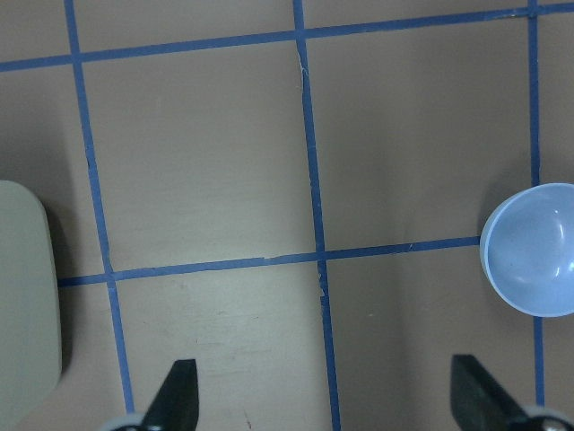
How far is the spot at pixel x=237, y=349 to the spot at pixel x=194, y=334? (Unit: centimetres) 5.3 centimetres.
For this image, determine the depth of the spot at pixel x=237, y=349. (Unit: centimetres) 48.5 centimetres.
depth from camera for the spot at pixel x=194, y=334
(Unit: centimetres) 48.3 centimetres.
Find the distance between the spot at pixel x=48, y=303 and the camera. (Unit: centimetres) 45.8 centimetres.
If I'm looking through this camera, how far away is the spot at pixel x=512, y=63? (Unit: centimetres) 44.4 centimetres.
What's the camera depth reading for the spot at pixel x=118, y=182? (Unit: centimetres) 46.4 centimetres.
